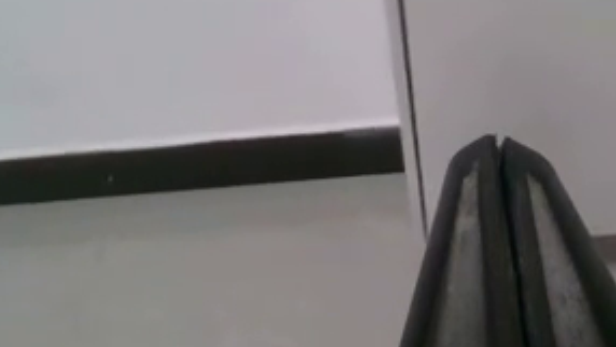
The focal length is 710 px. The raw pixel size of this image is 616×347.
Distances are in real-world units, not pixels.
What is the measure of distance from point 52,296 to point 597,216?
537mm

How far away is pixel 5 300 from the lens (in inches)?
29.83

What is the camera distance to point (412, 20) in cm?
41.1

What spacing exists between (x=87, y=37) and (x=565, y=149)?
471 millimetres

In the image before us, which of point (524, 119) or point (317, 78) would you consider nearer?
point (524, 119)

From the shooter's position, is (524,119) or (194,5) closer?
(524,119)

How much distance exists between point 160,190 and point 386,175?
251 millimetres

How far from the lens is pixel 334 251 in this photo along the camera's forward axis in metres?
0.718

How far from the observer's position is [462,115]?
457 mm

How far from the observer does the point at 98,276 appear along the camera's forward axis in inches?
29.77

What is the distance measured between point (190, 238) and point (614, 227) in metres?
0.438

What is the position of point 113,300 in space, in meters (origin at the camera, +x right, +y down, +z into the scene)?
(-0.187, 0.126, 0.731)

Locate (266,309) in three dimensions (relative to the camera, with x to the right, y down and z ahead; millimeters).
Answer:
(-37, 131, 688)

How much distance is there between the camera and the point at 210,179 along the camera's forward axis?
80.6cm

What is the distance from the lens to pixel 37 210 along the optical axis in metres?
0.841

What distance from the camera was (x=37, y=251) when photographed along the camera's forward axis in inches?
31.30

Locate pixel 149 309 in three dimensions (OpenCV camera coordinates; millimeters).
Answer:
(-149, 133, 715)

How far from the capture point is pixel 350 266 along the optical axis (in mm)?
702

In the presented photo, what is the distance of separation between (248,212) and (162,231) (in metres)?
0.091

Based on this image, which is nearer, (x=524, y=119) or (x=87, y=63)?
(x=524, y=119)

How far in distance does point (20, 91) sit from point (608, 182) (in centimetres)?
58.0
